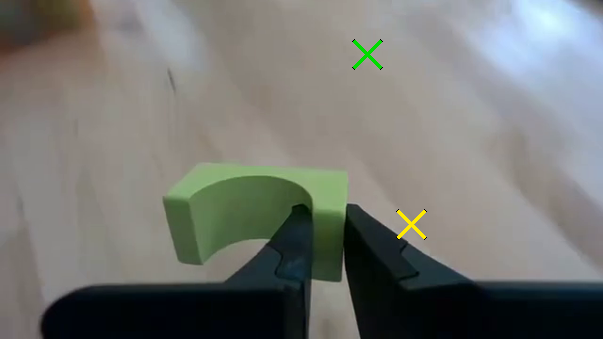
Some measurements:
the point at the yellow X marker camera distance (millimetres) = 225
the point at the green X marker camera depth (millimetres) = 302
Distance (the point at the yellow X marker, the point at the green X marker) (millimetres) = 174
